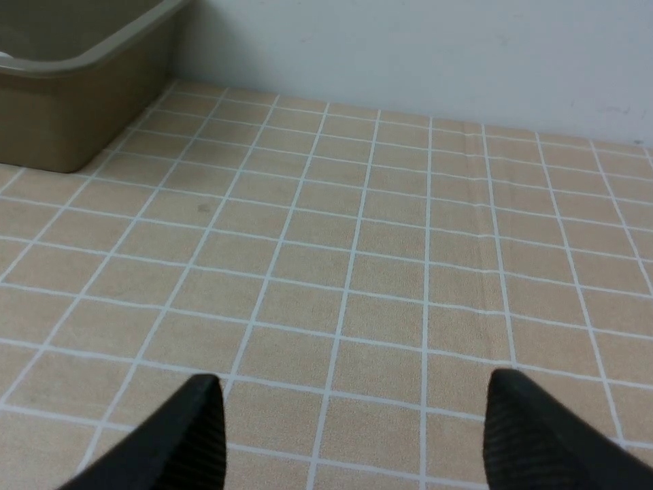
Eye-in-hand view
**How far is it from point <477, 326> over to point <30, 110>? [centimeters] Round it.**
30 cm

**Please give distance of point <16, 436> from point <505, 182>. [centimeters] Round it.**
37 cm

**closest to cam between point <16, 436> and point <505, 182>?**
point <16, 436>

**How far from the camera would you say point <625, 322> is? [centimeters] Round it.**
36 cm

**Point <566, 212> — depth? [centimeters] Round it.**
45 cm

**Would you say point <614, 172> or point <30, 110> is farther from the camera?**
point <614, 172>

**Distance of point <477, 326> from the lens? [centimeters] Round it.**
34 cm

